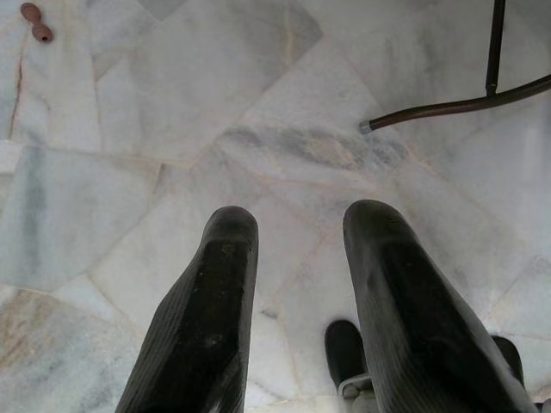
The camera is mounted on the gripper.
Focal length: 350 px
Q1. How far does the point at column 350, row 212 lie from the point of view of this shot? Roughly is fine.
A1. 12cm

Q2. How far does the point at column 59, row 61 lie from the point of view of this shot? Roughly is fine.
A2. 87cm

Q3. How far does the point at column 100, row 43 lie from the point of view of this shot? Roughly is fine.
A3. 87cm

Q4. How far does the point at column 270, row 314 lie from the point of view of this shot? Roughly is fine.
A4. 67cm

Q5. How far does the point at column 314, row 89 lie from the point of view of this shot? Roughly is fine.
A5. 78cm

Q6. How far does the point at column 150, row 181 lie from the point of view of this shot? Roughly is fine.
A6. 76cm

